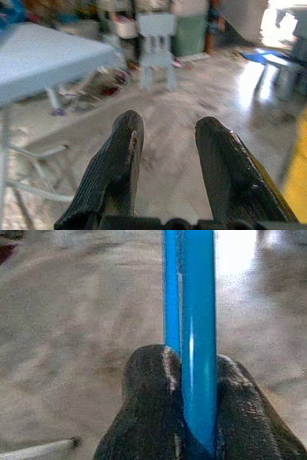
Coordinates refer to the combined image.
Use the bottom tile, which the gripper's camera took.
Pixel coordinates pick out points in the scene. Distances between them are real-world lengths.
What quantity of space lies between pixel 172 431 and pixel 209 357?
1.5cm

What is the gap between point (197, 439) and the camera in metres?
0.068

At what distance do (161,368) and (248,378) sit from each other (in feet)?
0.059

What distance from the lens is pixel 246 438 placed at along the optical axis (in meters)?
0.062

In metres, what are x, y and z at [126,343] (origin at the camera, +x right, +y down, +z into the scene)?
(-0.083, -0.004, 1.207)

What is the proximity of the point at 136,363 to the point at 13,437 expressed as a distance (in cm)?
94.0

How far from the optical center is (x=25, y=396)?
102.8 centimetres

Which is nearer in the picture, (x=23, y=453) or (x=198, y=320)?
(x=198, y=320)

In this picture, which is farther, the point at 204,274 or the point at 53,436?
the point at 53,436

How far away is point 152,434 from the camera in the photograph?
2.50 inches

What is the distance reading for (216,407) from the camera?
0.230 feet

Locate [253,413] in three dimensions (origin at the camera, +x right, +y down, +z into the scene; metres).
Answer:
(0.018, 0.012, 0.066)

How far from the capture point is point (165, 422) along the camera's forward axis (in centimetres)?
6.5

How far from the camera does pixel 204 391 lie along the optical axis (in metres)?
0.069

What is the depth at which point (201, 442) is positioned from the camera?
0.068 metres

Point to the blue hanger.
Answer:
(189,263)
